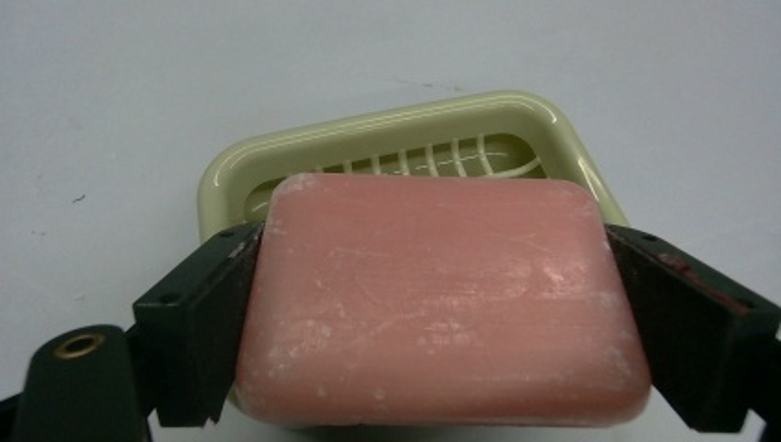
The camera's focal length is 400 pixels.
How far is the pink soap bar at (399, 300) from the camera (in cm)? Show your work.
Physical span ~ 7.1 cm
Opposite edges: (251, 300), (625, 300)
Span in the image = 625 - 251 = 374 px
Distance = focal length * physical span / span in the image = 400 * 7.1 / 374 = 7.6 cm
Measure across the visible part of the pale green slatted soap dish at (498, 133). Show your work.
Physical span ~ 12.0 cm
Opposite edges: (204, 172), (587, 157)
Span in the image = sqrt((587 - 204)**2 + (172 - 157)**2) = 383 px
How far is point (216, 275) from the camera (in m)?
0.071
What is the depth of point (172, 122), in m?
0.168
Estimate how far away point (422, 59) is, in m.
0.189
